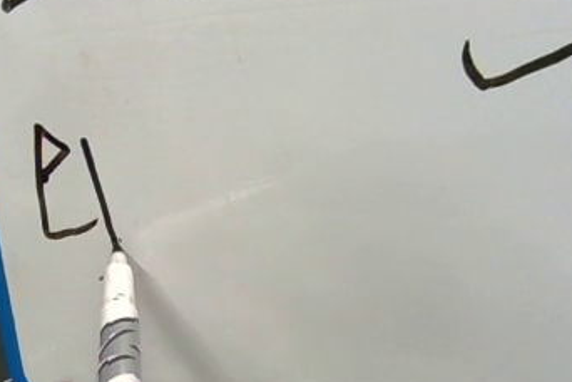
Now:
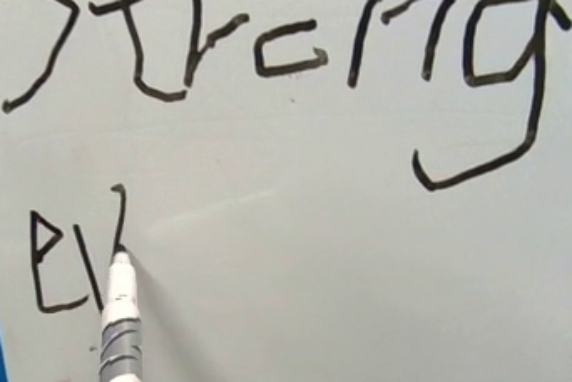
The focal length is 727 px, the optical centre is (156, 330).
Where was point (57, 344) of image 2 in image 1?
[64, 273]
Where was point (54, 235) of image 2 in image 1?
[60, 151]
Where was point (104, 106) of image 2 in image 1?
[113, 0]
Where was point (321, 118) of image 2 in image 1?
[359, 6]
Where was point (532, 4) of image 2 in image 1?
out of view
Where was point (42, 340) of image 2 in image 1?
[48, 269]
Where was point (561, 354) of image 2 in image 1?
out of view
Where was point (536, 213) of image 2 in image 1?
out of view
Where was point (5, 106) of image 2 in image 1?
[5, 4]
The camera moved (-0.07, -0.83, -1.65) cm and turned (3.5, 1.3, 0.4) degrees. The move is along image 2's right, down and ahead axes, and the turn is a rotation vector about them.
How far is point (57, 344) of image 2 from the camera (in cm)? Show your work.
Match in image 1: (64, 273)
Lens distortion: small
Corrected for the turn = (64, 273) rotated by (-3.5, -1.3, -0.4) degrees = (47, 318)
Parallax in y = 318 − 344 = -26 px
Pixels from centre = 318 − 330 = -12 px
Depth = (focal length × move down − pixels from centre × move ahead) ÷ parallax = (727 × (-0.83) − (-12) × (-1.65)) ÷ (-26) = (-603.41 − 19.8) ÷ (-26) = -623.21 ÷ (-26) = 24.0 cm
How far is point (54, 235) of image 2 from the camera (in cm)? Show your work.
Match in image 1: (60, 151)
Lens distortion: small
Corrected for the turn = (60, 151) rotated by (-3.5, -1.3, -0.4) degrees = (43, 198)
Parallax in y = 198 − 235 = -37 px
Pixels from centre = 198 − 330 = -132 px
Depth = (focal length × move down − pixels from centre × move ahead) ÷ parallax = (727 × (-0.83) − (-132) × (-1.65)) ÷ (-37) = (-603.41 − 217.8) ÷ (-37) = -821.21 ÷ (-37) = 22.2 cm
